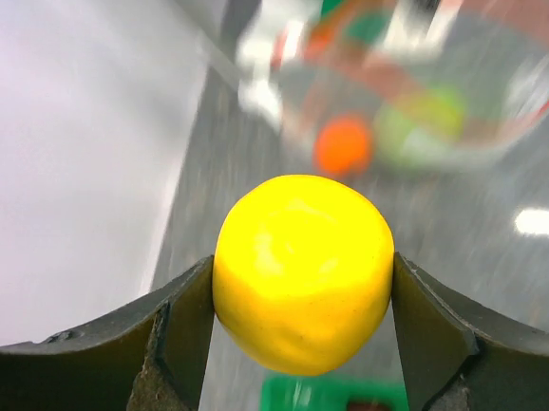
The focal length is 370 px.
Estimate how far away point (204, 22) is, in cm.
44.6
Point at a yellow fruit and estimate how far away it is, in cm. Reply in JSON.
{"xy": [302, 263], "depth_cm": 12.1}
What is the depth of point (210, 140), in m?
0.63
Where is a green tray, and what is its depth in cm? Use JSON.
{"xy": [302, 410], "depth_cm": 43.1}
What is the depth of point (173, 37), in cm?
62.8
